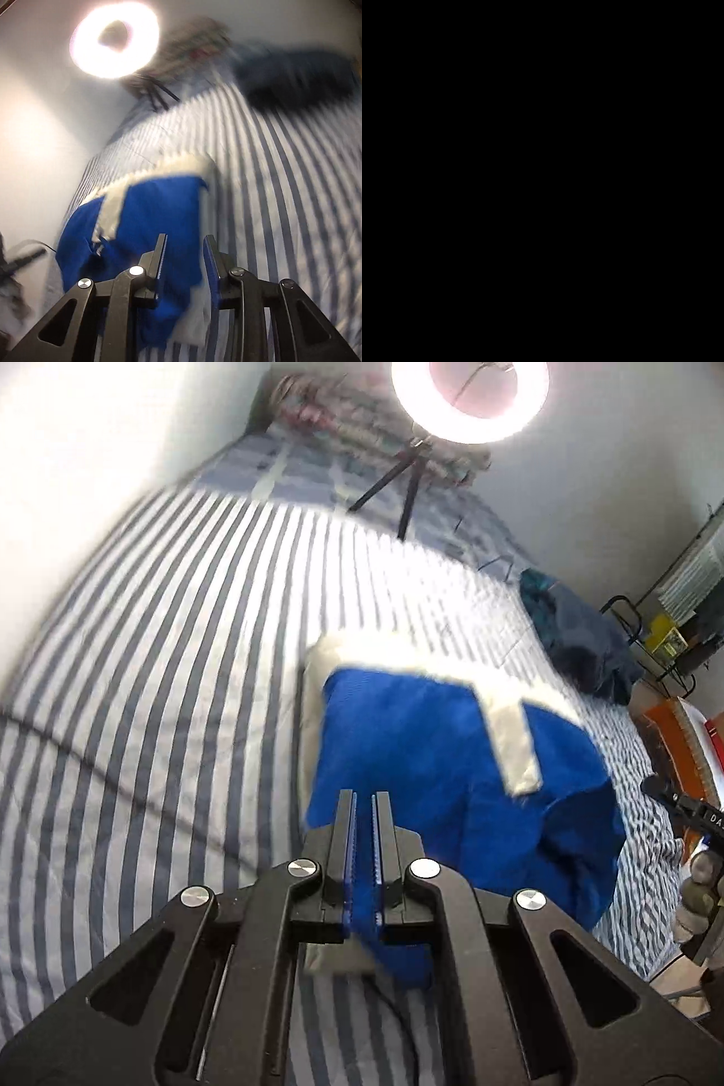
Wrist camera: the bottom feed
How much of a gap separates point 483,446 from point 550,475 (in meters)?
0.826

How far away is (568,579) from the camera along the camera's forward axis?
1.763m

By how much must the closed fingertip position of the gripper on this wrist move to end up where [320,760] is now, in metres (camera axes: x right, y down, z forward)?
(-0.025, -0.008, 0.071)

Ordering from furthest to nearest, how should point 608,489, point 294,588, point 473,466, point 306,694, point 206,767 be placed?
point 608,489
point 473,466
point 294,588
point 306,694
point 206,767

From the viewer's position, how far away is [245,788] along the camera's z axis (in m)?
0.211

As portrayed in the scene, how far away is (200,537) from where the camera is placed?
0.326m

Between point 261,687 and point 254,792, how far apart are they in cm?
8.6

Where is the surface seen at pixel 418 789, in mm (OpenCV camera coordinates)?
(35, 41, 209)

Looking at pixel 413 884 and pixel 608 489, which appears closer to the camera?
pixel 413 884

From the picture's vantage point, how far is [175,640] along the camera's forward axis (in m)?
0.243

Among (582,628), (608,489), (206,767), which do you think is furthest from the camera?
(608,489)

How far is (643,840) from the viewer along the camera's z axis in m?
0.363

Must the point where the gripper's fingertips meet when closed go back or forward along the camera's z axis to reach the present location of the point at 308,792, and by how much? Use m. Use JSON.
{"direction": "forward", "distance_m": 0.094}

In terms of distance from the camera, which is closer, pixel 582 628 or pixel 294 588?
pixel 294 588

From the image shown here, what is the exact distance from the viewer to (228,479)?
476 millimetres

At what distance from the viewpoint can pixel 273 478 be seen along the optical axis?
54.0cm

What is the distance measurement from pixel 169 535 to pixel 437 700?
35.2cm

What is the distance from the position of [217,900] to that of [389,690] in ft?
0.621

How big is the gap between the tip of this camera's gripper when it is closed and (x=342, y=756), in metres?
0.069

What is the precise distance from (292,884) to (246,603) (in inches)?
11.39

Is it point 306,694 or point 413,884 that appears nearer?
point 413,884

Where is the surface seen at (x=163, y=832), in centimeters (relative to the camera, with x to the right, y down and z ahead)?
(-12.0, 6.7, 17.3)

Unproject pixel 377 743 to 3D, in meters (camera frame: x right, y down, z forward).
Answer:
(0.010, 0.012, 0.210)

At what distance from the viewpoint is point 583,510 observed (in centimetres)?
132.9

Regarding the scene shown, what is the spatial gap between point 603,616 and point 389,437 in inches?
32.04

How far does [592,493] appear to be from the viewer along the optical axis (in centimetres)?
122.4

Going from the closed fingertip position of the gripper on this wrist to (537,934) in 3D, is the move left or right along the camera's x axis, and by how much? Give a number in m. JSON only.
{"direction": "right", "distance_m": 0.034}
